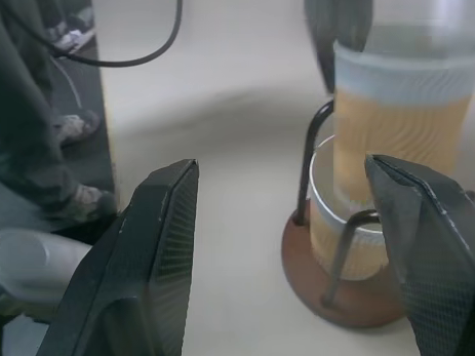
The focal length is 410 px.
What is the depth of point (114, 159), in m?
0.362
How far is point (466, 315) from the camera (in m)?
0.062
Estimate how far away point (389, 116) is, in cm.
17.8
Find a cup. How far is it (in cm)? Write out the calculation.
Pixel: (405, 90)
Edge pixels: (335, 116), (464, 118)
Size in pixels = √((464 − 335)² + (118 − 116)²) = 129 px
Physical size ≈ 5.8 cm
Distance from the camera = focal length × physical size ÷ size in pixels = 410 × 5.8 ÷ 129 = 18.4 cm
